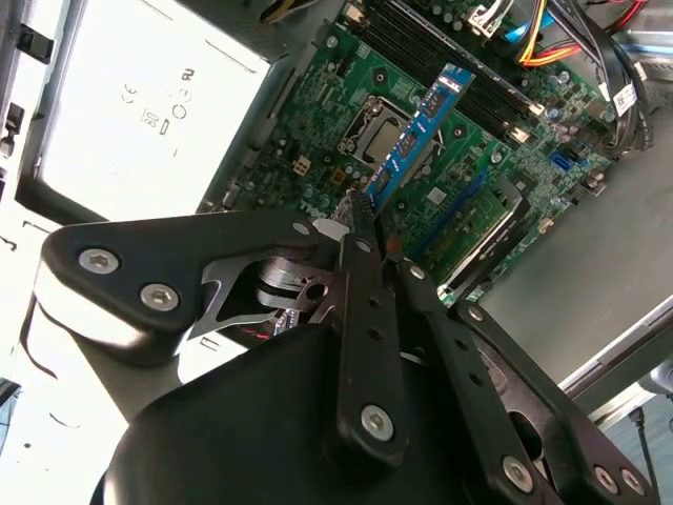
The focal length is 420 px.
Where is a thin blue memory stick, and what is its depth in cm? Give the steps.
Location: (454, 79)
Endpoints: (371, 204), (461, 68)
Size in pixels = sqrt((461 - 371)**2 + (204 - 68)**2) = 163 px
Real size ~ 5.8 cm
Depth = focal length * real size / size in pixels = 420 * 5.8 / 163 = 14.9 cm
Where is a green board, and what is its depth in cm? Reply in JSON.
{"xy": [305, 168], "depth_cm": 34.2}
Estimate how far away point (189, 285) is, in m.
0.081
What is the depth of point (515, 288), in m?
0.369
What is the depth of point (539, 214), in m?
0.348
